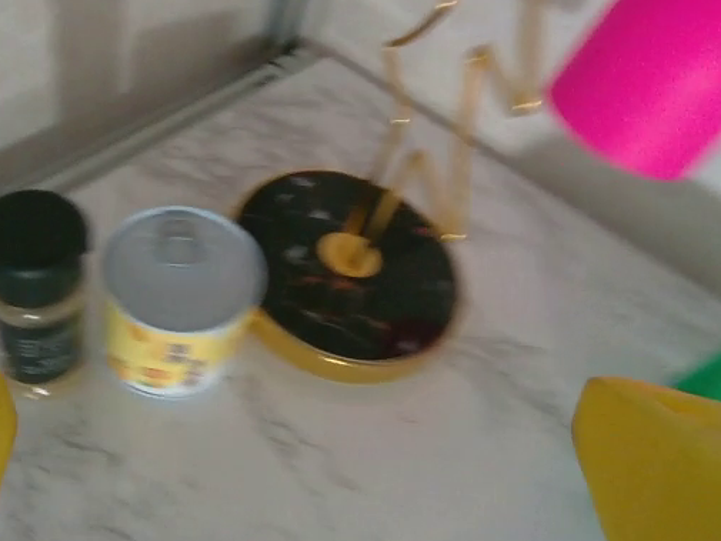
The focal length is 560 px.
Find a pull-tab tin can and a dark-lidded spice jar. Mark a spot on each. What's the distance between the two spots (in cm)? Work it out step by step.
Pull-tab tin can: at (183, 270), depth ~ 25.7 cm
Dark-lidded spice jar: at (30, 237), depth ~ 19.2 cm
Gap in the image plane ~ 4.4 cm
Depth gap = 25.7 - 19.2 = 6.5 cm
Straight-line distance = sqrt(gap in the image plane**2 + depth gap**2) = sqrt(4.4**2 + 6.5**2) = 7.8 cm
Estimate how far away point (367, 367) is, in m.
0.300
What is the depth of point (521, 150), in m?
0.504
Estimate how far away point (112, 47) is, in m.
0.410
